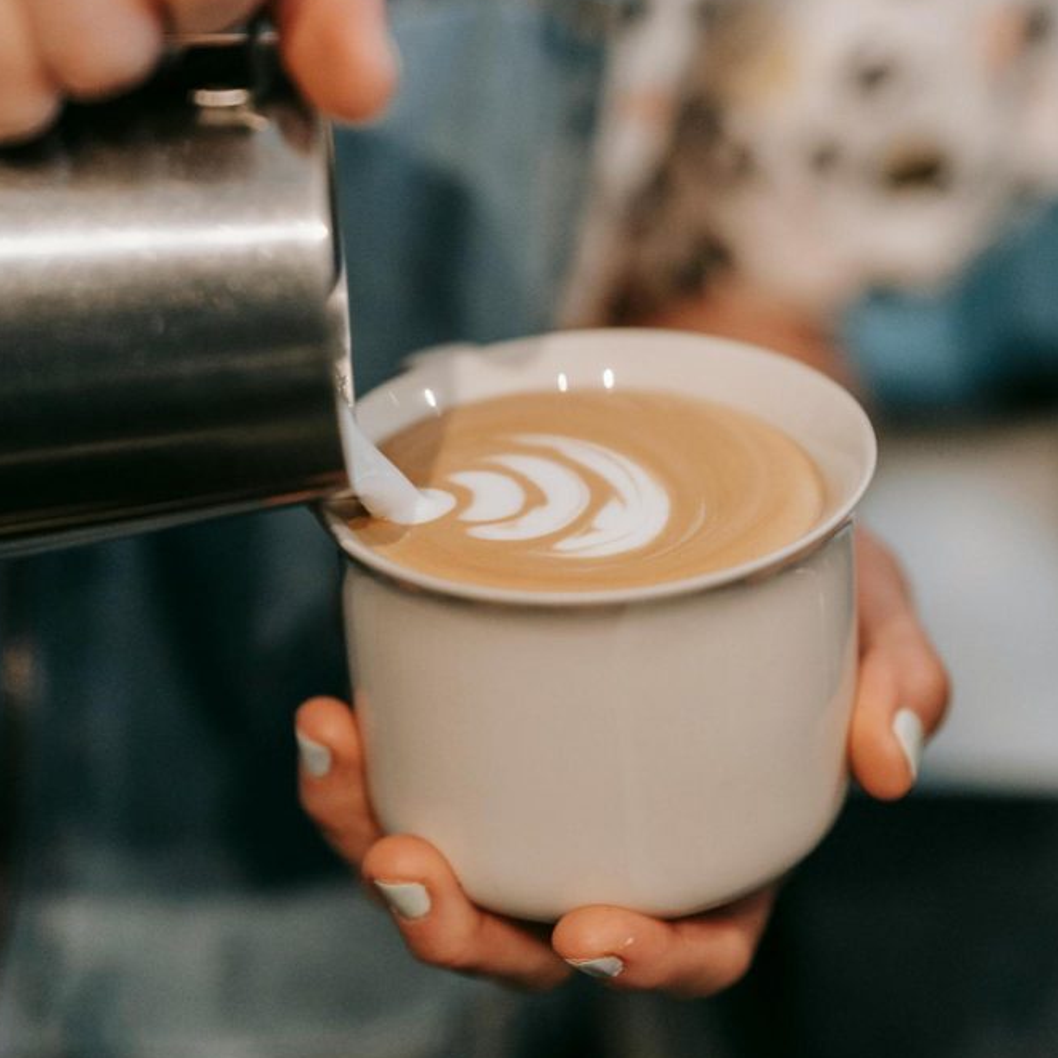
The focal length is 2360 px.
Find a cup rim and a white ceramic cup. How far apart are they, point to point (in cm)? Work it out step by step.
Cup rim: pixel (625, 590), depth ~ 38.0 cm
White ceramic cup: pixel (617, 673), depth ~ 38.7 cm
Difference across the image ~ 1.4 cm
Depth difference = 38.7 - 38.0 = 0.7 cm
Straight-line distance = sqrt(difference across the image**2 + depth difference**2) = sqrt(1.4**2 + 0.7**2) = 1.6 cm
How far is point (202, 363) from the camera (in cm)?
38.7
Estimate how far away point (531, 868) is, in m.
0.41
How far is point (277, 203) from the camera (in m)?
0.39
